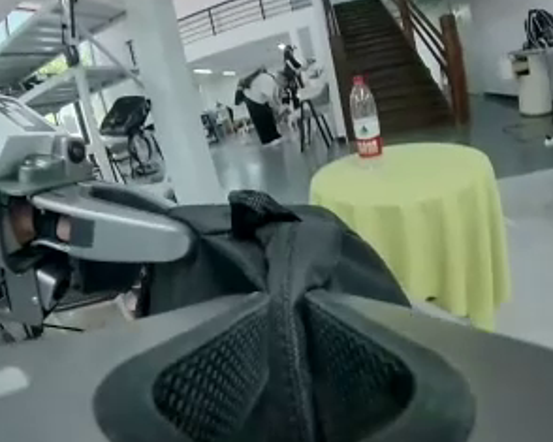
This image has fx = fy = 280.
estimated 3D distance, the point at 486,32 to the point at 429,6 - 1.76m.
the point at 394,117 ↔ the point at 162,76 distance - 2.88m.
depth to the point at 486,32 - 3.17m.
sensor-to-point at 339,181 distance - 0.92m.
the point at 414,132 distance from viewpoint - 2.96m.
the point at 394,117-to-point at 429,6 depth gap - 0.95m.
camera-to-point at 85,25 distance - 1.43m.
